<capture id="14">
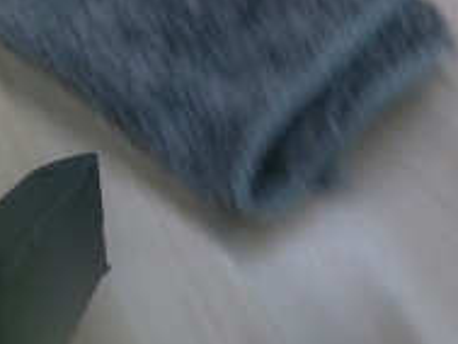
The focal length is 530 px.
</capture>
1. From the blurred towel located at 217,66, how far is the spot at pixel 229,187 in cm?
about 4.1 cm
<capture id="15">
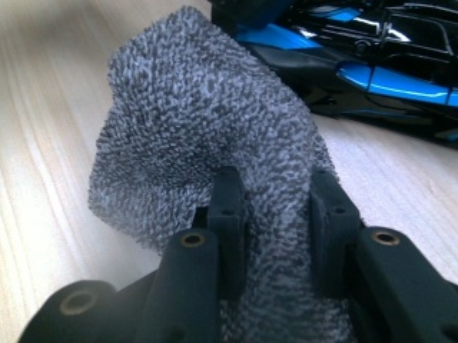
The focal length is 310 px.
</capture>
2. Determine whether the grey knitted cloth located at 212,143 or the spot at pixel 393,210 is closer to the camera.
the grey knitted cloth located at 212,143
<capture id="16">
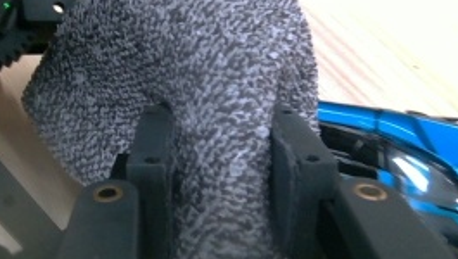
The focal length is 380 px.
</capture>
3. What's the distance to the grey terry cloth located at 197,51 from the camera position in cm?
about 8.7 cm
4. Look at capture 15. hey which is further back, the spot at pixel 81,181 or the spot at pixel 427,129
the spot at pixel 81,181
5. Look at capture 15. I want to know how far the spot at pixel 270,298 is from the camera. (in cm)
about 7.5 cm
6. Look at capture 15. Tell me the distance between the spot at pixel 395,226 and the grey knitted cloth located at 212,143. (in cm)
about 7.5 cm
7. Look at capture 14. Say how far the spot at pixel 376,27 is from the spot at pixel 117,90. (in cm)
about 8.3 cm
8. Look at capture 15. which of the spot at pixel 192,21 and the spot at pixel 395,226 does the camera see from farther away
the spot at pixel 395,226
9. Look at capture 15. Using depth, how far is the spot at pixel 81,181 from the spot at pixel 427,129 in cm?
about 14.7 cm
